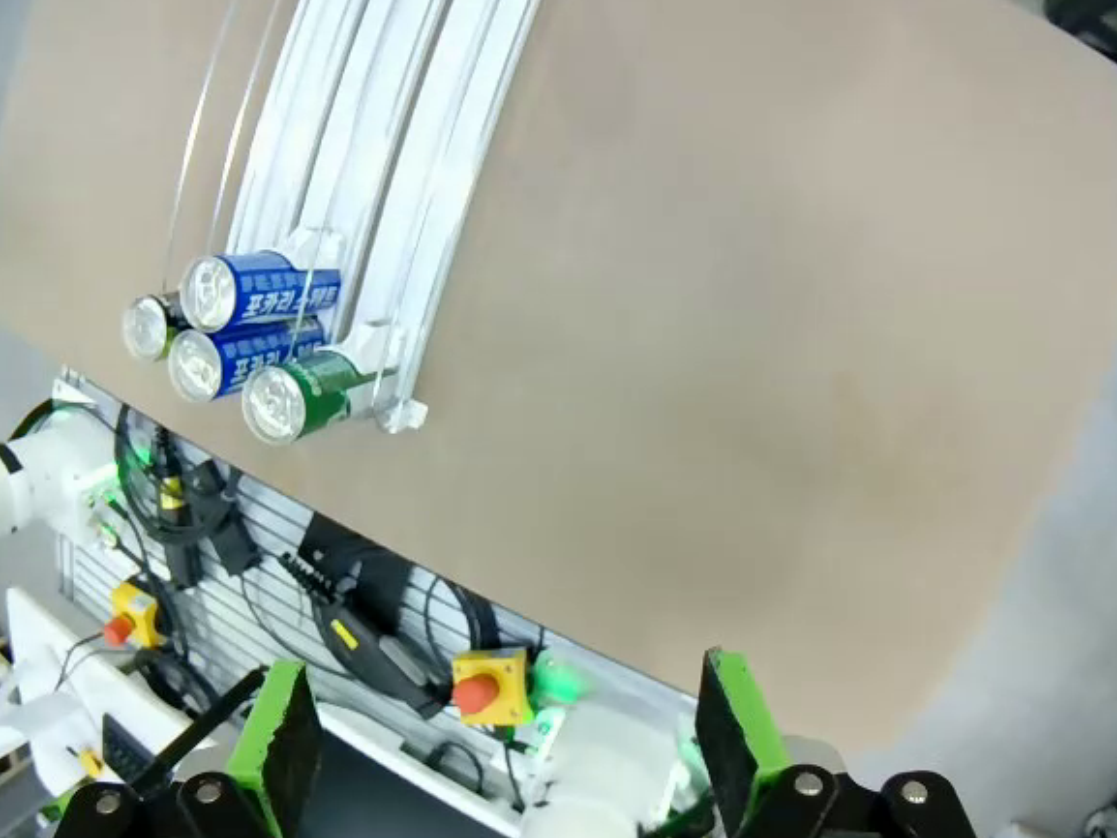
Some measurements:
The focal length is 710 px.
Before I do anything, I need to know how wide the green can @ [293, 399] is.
4.7 cm.
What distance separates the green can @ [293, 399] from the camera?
42.9 cm.
